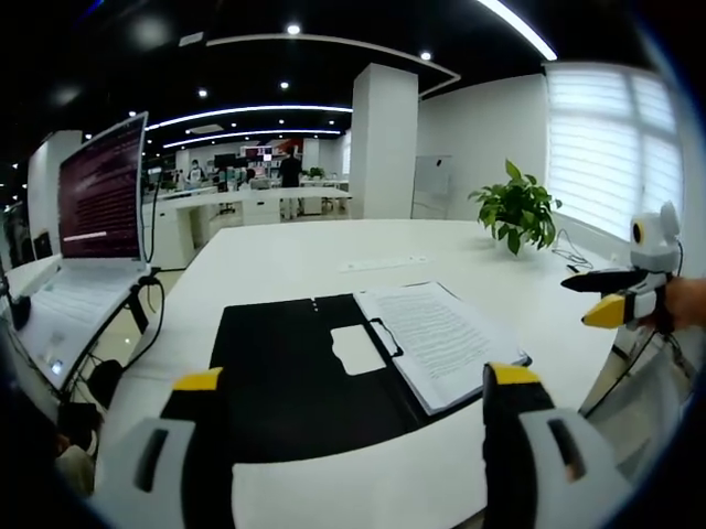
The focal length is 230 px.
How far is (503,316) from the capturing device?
1.352 feet

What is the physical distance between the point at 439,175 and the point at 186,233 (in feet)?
11.444

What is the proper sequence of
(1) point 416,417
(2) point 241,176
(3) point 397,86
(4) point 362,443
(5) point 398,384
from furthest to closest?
(2) point 241,176 → (3) point 397,86 → (5) point 398,384 → (1) point 416,417 → (4) point 362,443

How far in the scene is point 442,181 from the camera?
3100mm

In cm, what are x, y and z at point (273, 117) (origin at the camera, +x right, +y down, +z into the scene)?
(-228.8, -407.4, 520.1)

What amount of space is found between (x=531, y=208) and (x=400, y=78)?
111.56 inches

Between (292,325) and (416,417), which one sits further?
(292,325)

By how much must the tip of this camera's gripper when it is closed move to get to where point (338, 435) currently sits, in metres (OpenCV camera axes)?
(-0.022, 0.127, 0.084)

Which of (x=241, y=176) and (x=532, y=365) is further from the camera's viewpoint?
(x=241, y=176)

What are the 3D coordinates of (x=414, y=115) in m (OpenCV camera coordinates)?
(0.794, -2.022, 2.605)

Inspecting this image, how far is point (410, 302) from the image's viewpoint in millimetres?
449

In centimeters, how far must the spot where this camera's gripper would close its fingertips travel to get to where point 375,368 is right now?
20.1

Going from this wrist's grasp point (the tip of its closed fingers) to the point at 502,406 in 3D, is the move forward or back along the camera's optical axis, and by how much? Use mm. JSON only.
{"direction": "back", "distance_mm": 55}

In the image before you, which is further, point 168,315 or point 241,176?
point 241,176

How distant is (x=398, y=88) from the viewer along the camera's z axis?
2.396 metres

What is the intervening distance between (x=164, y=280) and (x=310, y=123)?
20.272 feet

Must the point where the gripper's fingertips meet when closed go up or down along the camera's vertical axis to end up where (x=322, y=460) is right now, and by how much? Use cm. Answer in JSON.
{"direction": "down", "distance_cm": 14.0}

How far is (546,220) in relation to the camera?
0.661m

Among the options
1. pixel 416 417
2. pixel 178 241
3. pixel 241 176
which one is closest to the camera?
pixel 416 417

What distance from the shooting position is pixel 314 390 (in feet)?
0.845

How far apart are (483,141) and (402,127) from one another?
1.116m

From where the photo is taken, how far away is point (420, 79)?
2.954 meters

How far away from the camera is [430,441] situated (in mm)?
190

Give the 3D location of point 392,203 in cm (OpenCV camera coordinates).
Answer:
(49.5, -82.6, 304.5)

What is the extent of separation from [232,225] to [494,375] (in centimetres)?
453.1

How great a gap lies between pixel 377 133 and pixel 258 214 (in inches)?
68.66

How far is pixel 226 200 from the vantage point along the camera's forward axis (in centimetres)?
215.8
